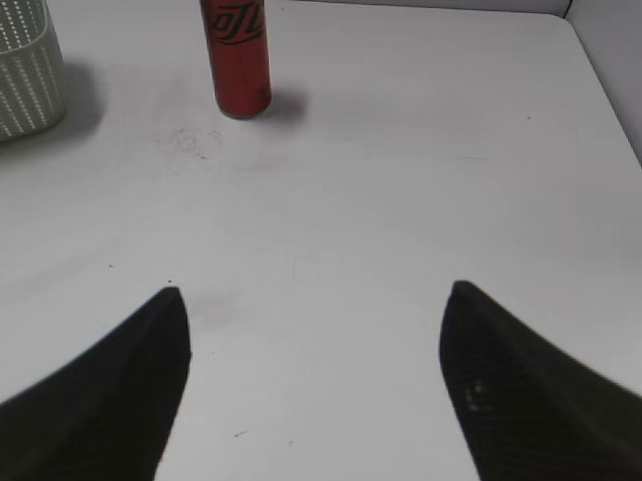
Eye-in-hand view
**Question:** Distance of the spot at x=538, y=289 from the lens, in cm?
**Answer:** Around 36.9 cm

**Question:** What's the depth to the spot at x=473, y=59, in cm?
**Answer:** Around 54.7 cm

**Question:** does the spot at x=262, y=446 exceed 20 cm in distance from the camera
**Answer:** Yes

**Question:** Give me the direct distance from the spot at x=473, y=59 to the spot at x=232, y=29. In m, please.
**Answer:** Around 0.276 m

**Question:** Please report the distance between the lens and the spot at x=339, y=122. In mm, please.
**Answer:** Around 481 mm

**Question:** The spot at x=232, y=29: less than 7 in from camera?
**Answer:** No

